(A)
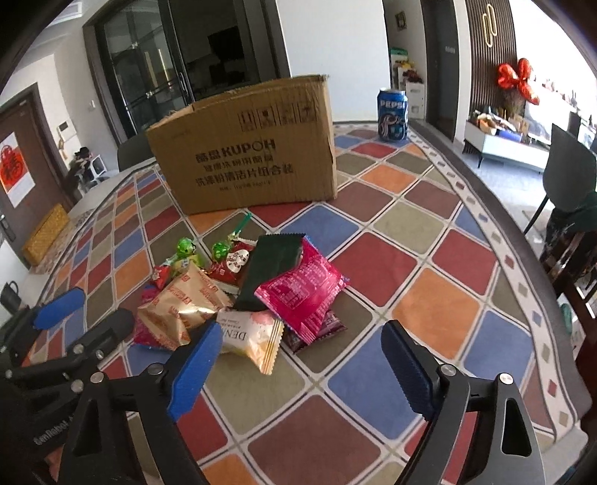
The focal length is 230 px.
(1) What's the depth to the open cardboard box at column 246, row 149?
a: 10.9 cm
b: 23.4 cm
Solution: b
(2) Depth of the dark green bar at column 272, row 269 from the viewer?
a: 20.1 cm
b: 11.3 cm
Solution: a
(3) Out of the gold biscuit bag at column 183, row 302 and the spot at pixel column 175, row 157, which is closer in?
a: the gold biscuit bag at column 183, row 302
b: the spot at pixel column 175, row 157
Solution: a
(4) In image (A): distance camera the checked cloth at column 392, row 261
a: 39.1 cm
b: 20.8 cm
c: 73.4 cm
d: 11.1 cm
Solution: b
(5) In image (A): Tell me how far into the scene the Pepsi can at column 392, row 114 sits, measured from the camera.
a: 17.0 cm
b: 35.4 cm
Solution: b
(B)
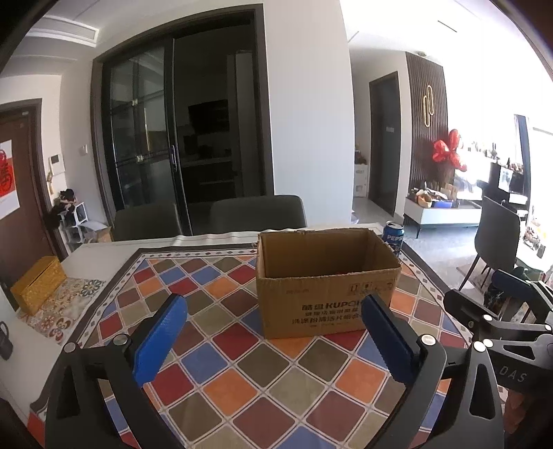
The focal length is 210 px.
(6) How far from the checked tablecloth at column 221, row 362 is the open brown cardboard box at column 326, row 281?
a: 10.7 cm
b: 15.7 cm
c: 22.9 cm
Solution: c
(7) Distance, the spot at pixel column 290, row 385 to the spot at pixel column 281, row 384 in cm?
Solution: 1.4 cm
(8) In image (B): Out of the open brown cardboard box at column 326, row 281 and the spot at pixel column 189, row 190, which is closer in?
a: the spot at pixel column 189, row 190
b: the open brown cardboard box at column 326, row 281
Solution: b
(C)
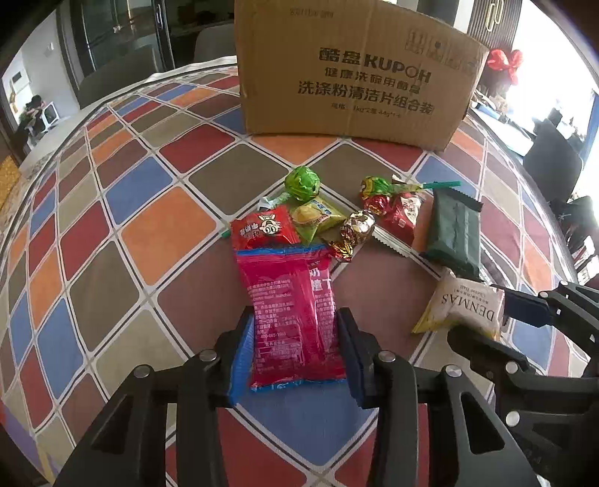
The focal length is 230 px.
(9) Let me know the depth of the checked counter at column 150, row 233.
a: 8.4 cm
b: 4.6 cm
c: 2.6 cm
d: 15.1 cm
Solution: d
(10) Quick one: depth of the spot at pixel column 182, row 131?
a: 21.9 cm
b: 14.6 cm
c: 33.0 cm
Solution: a
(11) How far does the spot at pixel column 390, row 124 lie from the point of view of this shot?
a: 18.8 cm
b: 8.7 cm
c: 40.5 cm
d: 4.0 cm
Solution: a
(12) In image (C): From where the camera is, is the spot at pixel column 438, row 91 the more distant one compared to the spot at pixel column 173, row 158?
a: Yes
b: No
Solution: b
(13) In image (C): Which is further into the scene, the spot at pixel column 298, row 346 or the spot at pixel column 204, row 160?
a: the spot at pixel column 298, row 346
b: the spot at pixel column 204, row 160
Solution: b
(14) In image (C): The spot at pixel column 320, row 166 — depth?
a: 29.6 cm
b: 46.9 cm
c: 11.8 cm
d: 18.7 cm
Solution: d
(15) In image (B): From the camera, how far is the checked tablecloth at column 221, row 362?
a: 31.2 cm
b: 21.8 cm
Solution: a
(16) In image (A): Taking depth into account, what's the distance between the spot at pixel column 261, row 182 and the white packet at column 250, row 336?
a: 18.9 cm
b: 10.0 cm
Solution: a
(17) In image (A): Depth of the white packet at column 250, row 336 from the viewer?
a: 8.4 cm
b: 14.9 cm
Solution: b
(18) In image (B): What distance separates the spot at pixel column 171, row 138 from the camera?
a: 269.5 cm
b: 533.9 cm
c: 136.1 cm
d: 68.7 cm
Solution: c
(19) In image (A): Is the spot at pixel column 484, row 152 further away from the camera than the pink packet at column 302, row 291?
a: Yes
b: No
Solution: a
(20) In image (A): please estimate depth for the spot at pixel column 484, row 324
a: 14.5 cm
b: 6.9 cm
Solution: a
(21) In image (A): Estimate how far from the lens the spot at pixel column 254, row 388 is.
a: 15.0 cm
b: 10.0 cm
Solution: a
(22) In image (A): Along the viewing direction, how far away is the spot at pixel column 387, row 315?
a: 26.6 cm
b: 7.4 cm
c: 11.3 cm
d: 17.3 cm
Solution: d
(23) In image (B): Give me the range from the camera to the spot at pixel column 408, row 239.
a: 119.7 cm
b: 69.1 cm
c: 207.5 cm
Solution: c
